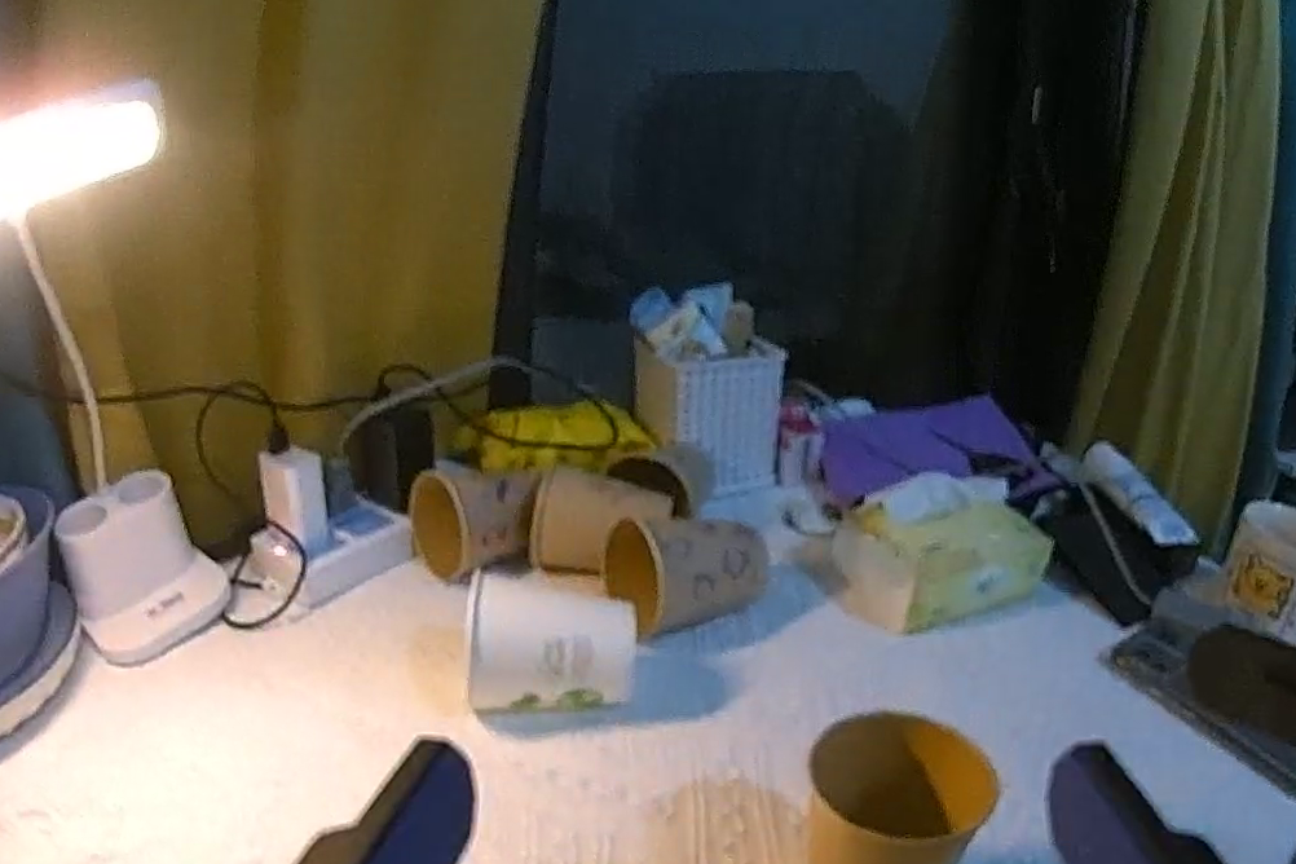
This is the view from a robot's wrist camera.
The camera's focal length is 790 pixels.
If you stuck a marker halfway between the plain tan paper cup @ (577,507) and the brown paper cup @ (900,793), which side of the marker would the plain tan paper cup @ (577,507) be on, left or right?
left
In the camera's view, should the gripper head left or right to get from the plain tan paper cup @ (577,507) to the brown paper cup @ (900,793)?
right
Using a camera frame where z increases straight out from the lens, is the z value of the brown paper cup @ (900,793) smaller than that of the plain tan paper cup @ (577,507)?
yes
